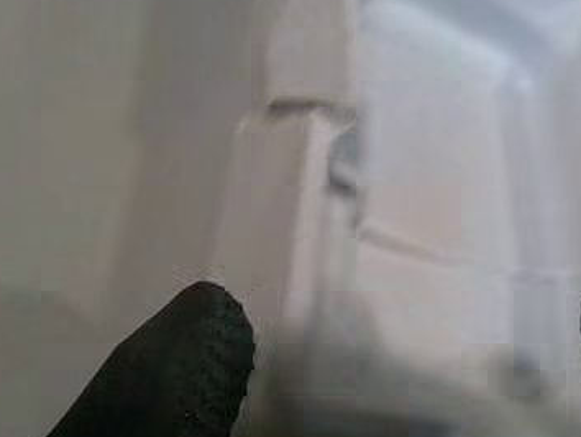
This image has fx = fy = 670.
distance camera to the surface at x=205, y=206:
15.5 centimeters
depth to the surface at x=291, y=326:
10.9 centimeters
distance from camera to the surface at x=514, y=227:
18.8 centimeters
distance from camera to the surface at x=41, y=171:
14.4 centimeters
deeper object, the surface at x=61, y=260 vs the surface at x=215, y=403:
The surface at x=61, y=260
